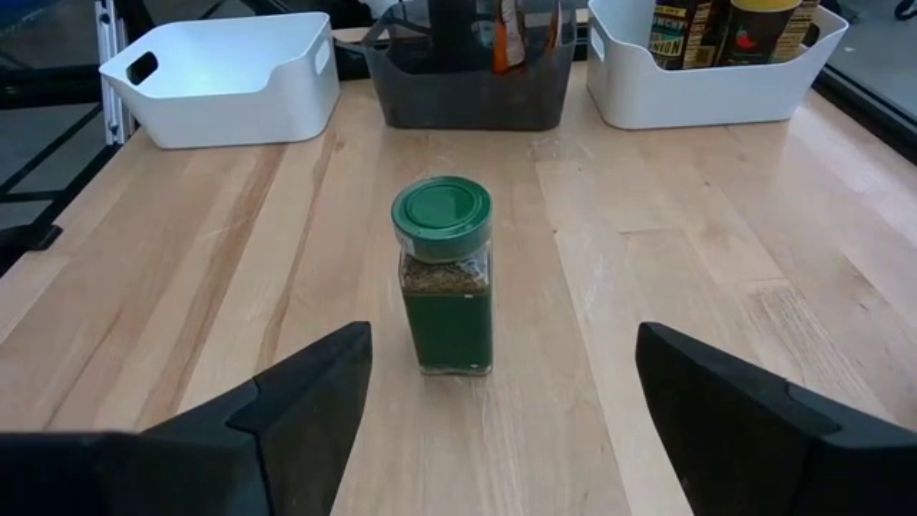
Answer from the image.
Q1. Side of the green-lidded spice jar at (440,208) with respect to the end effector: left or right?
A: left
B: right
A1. A

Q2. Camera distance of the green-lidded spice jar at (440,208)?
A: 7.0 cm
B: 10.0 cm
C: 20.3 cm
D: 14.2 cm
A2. C

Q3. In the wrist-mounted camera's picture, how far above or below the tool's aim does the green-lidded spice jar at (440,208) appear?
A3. Up 0.6 cm

